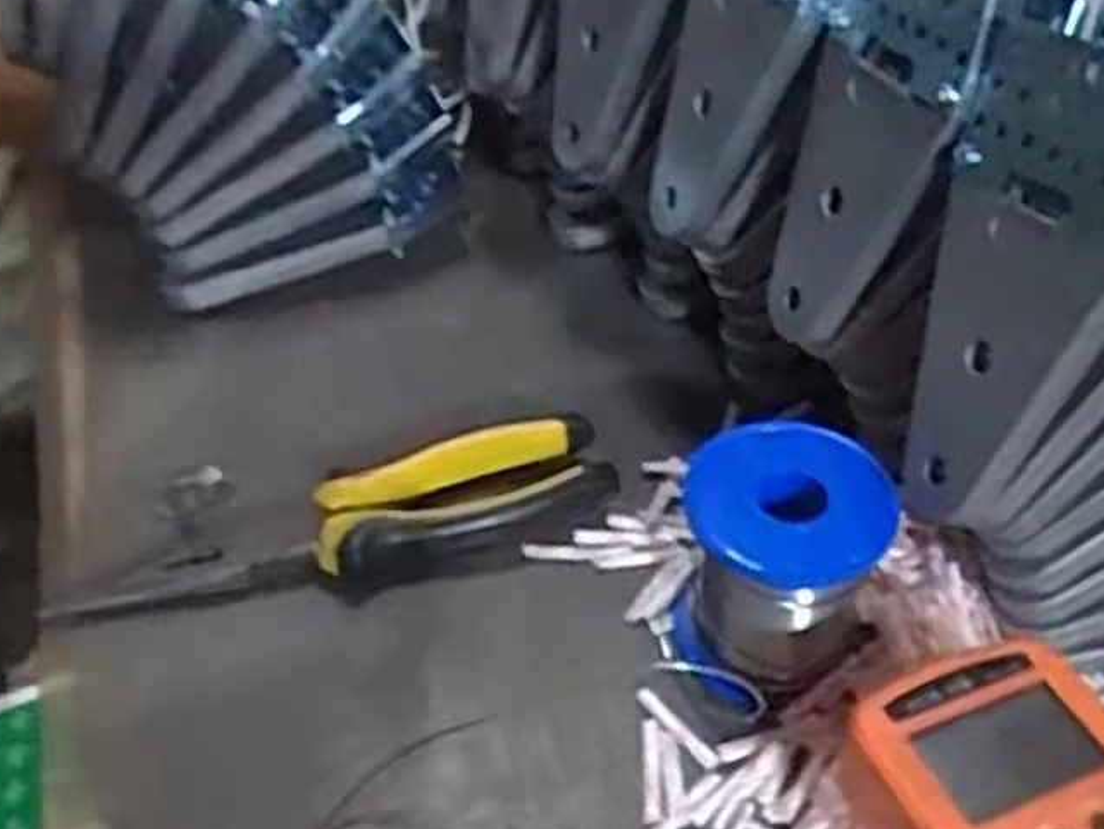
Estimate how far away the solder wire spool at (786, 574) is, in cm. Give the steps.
Edges: (777, 420), (777, 697)
Actual size across the view ≈ 8.5 cm
Size in the image = 697 - 420 = 277 px
Focal length ≈ 1220 px
Distance from the camera = focal length * actual size / size in the image = 1220 * 8.5 / 277 = 37.4 cm
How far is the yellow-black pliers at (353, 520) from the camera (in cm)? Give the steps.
Edges: (71, 596), (615, 493)
Actual size across the view ≈ 19.0 cm
Size in the image = sqrt((615 - 71)^2 + (596 - 493)^2) = 554 px
Distance from the camera = focal length * actual size / size in the image = 1220 * 19.0 / 554 = 41.8 cm
